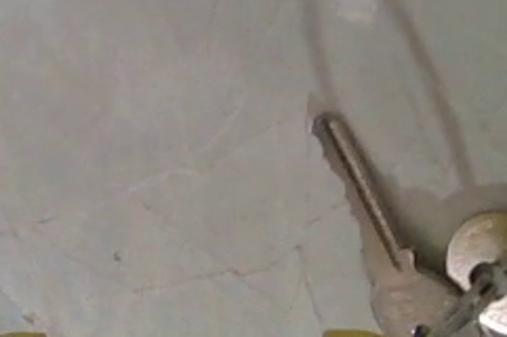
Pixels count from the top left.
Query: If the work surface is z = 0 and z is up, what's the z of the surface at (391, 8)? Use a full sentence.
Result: Relative to the work surface, the height of the surface at (391, 8) is 0 mm.
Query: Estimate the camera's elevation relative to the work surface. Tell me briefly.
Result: The lens's height over the work surface is 96 mm.
